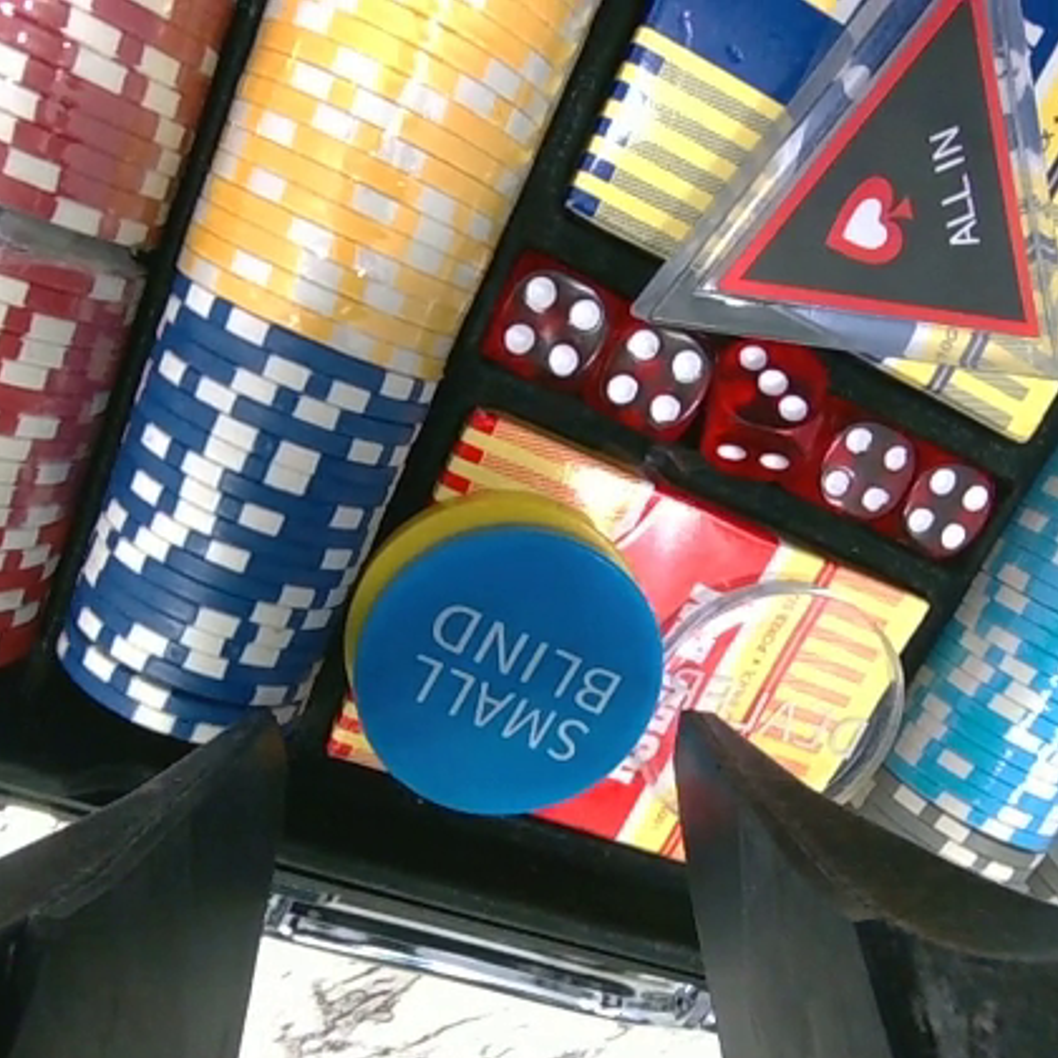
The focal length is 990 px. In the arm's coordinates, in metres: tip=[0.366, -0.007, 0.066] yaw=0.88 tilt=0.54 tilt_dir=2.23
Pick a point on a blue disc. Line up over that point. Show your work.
Blue disc: pixel (510, 658)
Where the gripper would land: (473, 707)
Offset right in the image ≈ 0.005 m
Offset up in the image ≈ 0.008 m
Image right, in the arm's axes = (cos(yaw), sin(yaw)) = (cos(0.88), sin(0.88)) = (0.637, 0.771)
Image up, in the arm's axes = (-sin(yaw), cos(yaw)) = (-0.771, 0.637)
Move = offset right * image right + offset up * image up = 0.005 * (0.637, 0.771) + 0.008 * (-0.771, 0.637) = (-0.003, 0.009) m
New position = tip + move = (0.366, -0.007) + (-0.003, 0.009) = (0.363, 0.002) m
Distance to move = sqrt((-0.003)^2 + 0.009^2) = 0.009 m
Lined up before moving (within 0.02 m)? 0.009 < 0.02, so yes
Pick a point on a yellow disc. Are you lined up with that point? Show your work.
Yellow disc: pixel (358, 331)
Where the gripper would land: (473, 707)
Offset right in the image ≈ -0.014 m
Offset up in the image ≈ 0.060 m
Image right, in the arm's axes = (cos(yaw), sin(yaw)) = (cos(0.88), sin(0.88)) = (0.637, 0.771)
Image up, in the arm's axes = (-sin(yaw), cos(yaw)) = (-0.771, 0.637)
Move = offset right * image right + offset up * image up = -0.014 * (0.637, 0.771) + 0.060 * (-0.771, 0.637) = (-0.055, 0.027) m
New position = tip + move = (0.366, -0.007) + (-0.055, 0.027) = (0.311, 0.020) m
Distance to move = sqrt((-0.055)^2 + 0.027^2) = 0.061 m
Lined up (within 0.02 m)? 0.061 >= 0.02, so no
